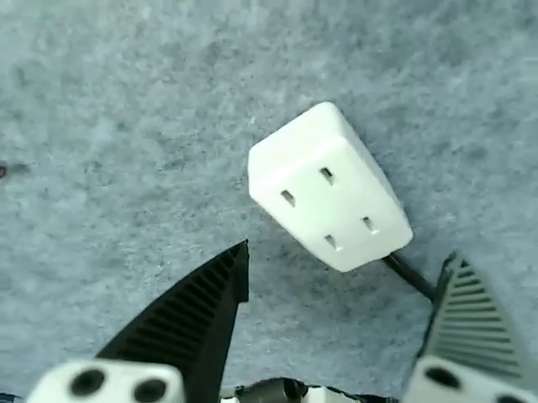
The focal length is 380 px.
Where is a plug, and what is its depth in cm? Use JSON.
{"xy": [314, 176], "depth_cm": 9.5}
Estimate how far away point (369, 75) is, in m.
0.10
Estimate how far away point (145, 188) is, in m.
0.12
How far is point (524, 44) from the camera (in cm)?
9.1
